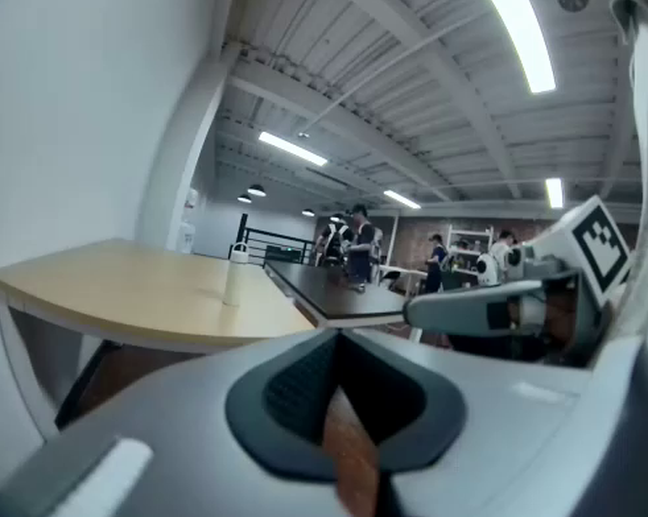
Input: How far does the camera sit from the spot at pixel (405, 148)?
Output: 2.74 m
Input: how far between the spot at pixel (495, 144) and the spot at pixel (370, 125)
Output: 1.65 m
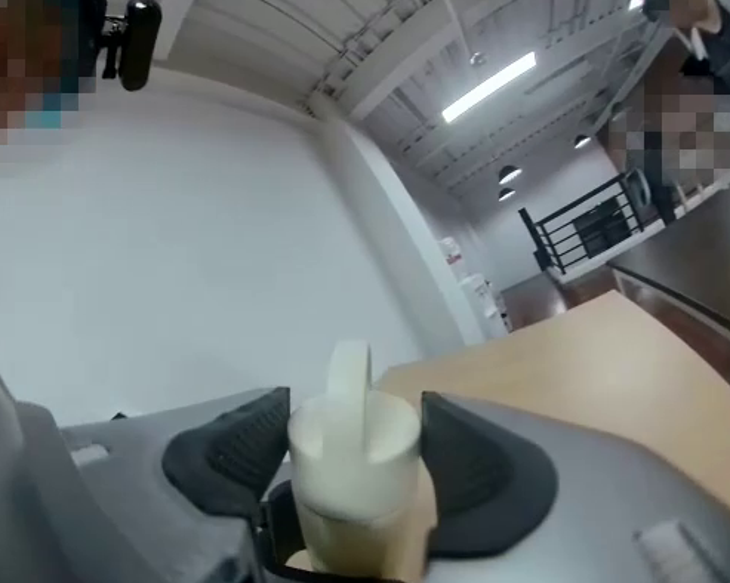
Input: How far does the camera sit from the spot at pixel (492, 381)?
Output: 0.58 m
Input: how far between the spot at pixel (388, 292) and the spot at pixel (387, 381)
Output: 0.54 m
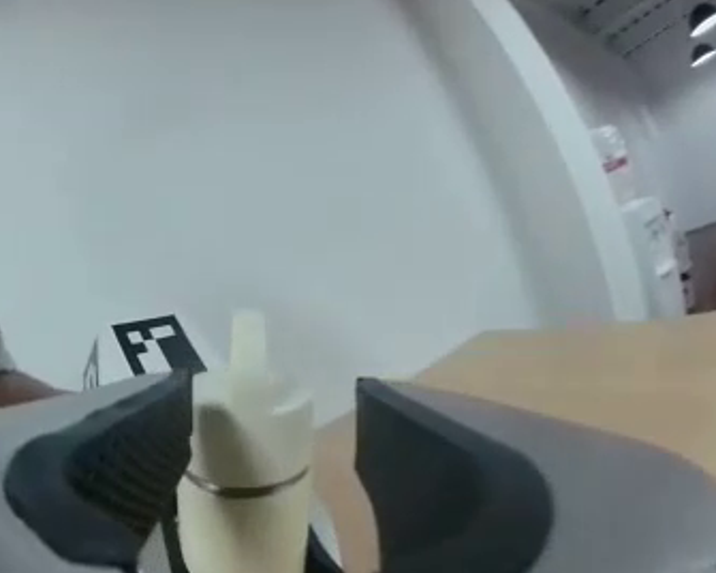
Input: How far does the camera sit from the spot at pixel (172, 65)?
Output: 0.61 m
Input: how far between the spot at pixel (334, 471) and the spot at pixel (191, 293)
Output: 0.46 m
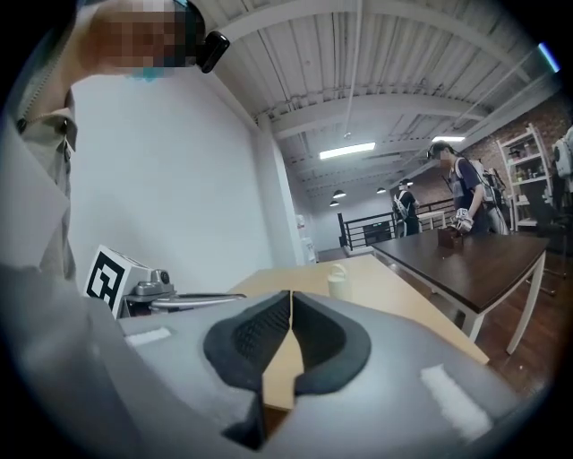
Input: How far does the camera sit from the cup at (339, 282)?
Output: 0.30 m
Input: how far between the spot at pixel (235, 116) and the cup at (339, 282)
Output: 1.79 m
